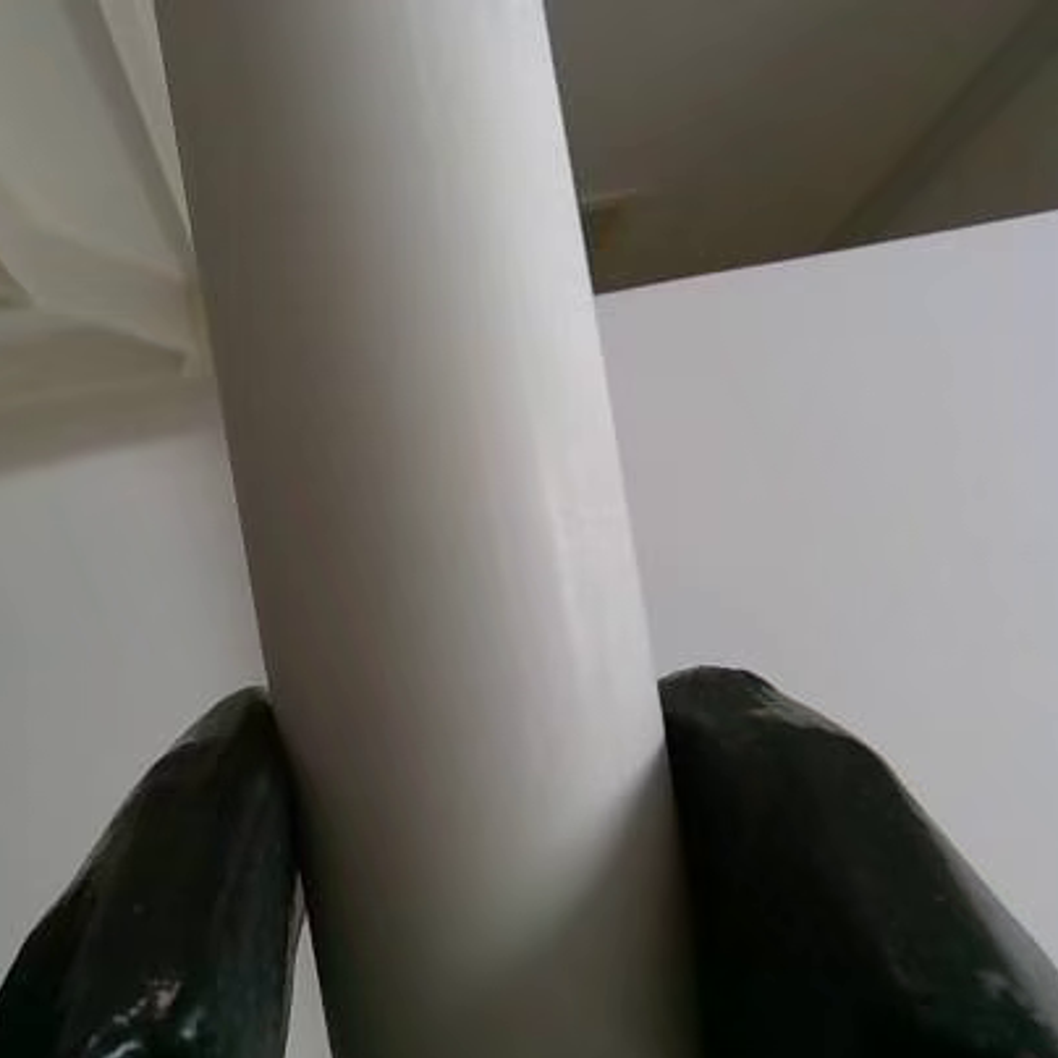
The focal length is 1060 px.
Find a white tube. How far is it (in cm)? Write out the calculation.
Pixel: (422, 446)
Edges: (267, 655), (641, 592)
Span in the image = sqrt((641 - 267)^2 + (655 - 592)^2) = 379 px
True span ≈ 3.0 cm
Depth = focal length * true span / span in the image = 1060 * 3.0 / 379 = 8.4 cm
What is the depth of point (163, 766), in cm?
8.4
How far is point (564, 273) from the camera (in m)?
0.083
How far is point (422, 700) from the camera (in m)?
0.076
